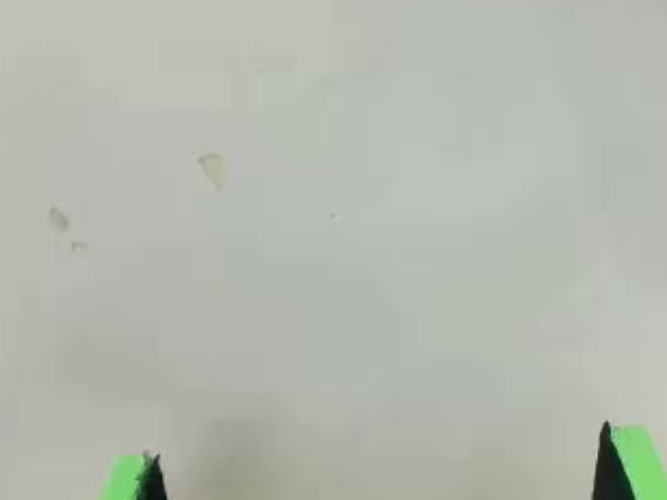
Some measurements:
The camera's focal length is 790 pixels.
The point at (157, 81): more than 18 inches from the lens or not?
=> No.
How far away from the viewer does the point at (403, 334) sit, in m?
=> 0.244 metres.
